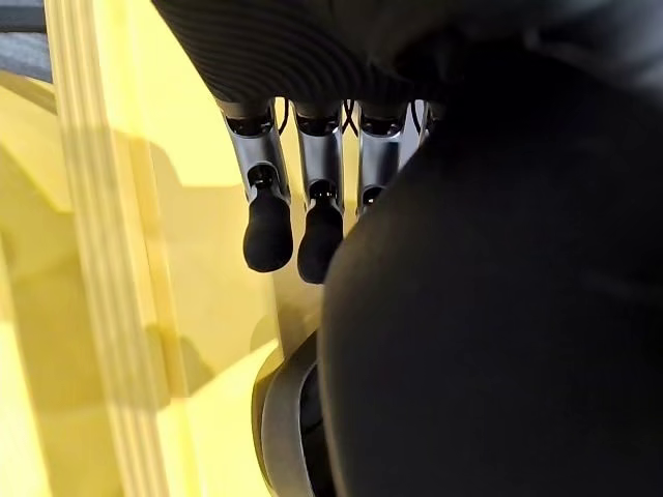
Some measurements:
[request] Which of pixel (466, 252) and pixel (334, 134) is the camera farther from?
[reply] Pixel (334, 134).
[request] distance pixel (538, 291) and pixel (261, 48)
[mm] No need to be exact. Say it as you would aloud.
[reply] Sixty-eight millimetres.
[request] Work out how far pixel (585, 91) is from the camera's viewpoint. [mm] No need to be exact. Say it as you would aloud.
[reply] Forty-eight millimetres.
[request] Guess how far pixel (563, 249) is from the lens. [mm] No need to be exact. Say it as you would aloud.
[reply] Forty-six millimetres.
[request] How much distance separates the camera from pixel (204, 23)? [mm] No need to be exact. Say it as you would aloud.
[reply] Sixty-two millimetres.
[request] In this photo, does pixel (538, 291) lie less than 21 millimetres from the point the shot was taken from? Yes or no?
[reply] No.
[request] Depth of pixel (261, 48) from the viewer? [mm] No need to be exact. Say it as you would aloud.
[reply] Sixty-six millimetres.
